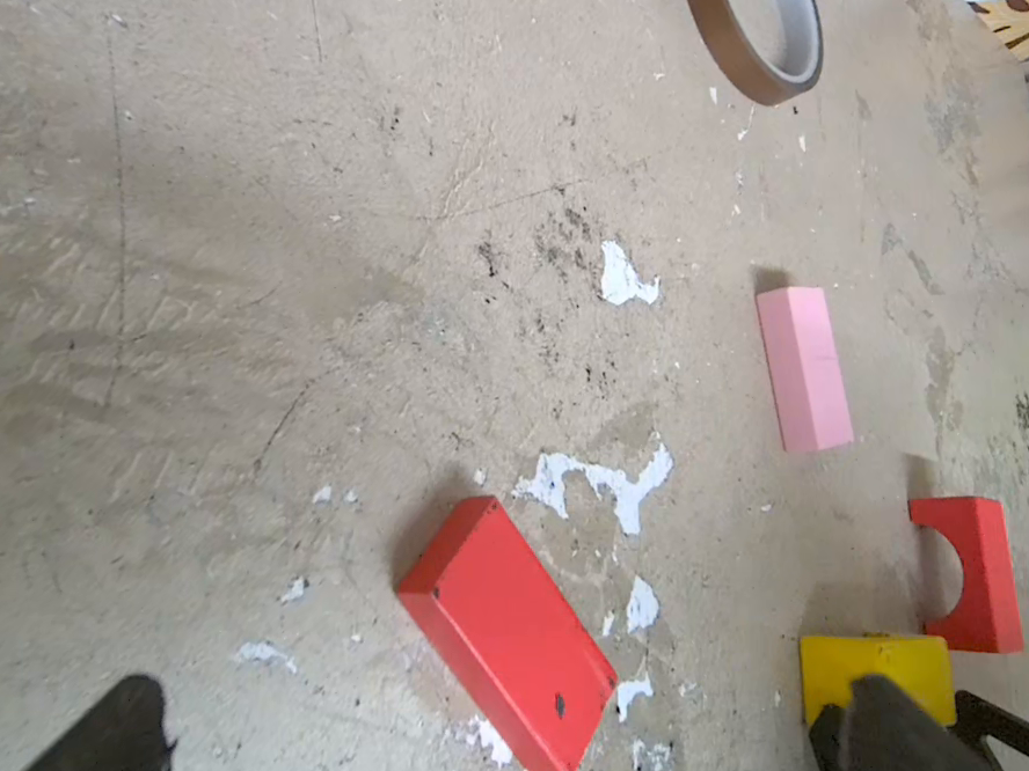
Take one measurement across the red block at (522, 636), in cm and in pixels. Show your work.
Real span ≈ 3.2 cm
Edge pixels: (460, 680), (568, 604)
Span in the image = √((568 - 460)² + (680 - 604)²) = 132 px
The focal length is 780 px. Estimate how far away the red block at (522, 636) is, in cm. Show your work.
Depth = focal length · real span / span in the image = 780 · 3.2 / 132 = 18.9 cm
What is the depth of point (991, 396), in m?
0.467
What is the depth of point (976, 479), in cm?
42.3
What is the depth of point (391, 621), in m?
0.184
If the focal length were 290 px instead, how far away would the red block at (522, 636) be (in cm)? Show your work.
Depth = focal length · real span / span in the image = 290 · 3.2 / 132 = 7.0 cm
